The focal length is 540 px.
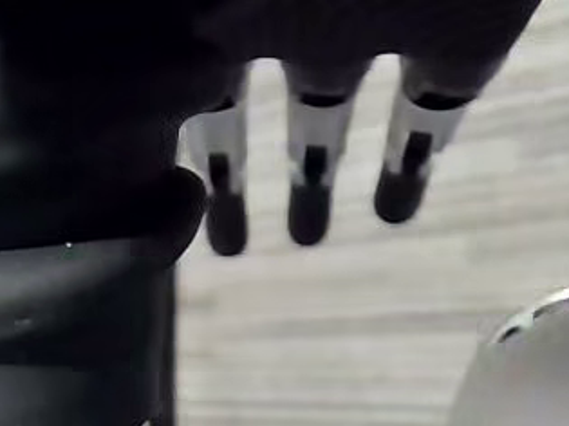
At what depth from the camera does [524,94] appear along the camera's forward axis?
62.8 cm

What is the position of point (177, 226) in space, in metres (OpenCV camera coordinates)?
(-0.013, 0.002, 0.066)

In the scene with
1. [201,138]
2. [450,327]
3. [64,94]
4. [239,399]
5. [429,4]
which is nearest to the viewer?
[64,94]

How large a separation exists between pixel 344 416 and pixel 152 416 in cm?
56.8

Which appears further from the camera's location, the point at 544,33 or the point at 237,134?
the point at 544,33

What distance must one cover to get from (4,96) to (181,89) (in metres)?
0.017

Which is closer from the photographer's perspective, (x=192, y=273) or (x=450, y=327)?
(x=450, y=327)

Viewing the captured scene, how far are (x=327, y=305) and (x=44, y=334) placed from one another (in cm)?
61.3

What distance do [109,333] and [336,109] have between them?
9.0cm

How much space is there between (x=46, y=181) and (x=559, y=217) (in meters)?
0.597

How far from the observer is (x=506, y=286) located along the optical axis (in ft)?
1.880

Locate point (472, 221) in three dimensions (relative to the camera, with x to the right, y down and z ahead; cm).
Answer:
(20.6, 1.0, 61.1)

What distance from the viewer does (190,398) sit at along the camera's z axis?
2.362 feet

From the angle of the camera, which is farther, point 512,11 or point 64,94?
point 512,11

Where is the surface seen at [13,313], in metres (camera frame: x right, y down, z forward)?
(-0.032, 0.012, 0.063)

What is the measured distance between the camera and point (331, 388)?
0.629m

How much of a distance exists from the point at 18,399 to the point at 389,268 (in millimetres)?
595

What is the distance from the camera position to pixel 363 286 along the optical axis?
0.648 metres

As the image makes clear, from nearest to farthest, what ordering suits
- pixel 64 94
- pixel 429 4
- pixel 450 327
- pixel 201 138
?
pixel 64 94 < pixel 429 4 < pixel 201 138 < pixel 450 327

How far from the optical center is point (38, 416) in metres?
0.069

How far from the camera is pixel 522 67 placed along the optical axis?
63.8cm

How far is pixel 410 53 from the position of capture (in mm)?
91

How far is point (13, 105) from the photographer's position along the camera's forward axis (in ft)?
0.181
